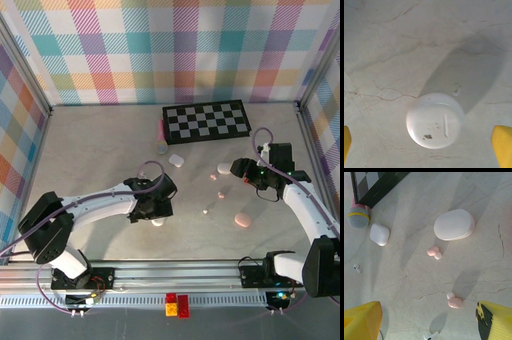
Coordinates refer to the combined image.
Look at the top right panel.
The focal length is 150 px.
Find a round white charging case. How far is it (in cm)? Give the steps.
Position in the image: (435, 120)
Opposite edges: (406, 121), (464, 121)
Size in the image = 464 − 406 = 58 px
Actual size ≈ 4.9 cm
Depth = focal length × actual size / size in the image = 150 × 4.9 / 58 = 12.7 cm
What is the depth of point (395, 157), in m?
0.145
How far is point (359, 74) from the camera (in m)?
0.124
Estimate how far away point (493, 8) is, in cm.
12.0
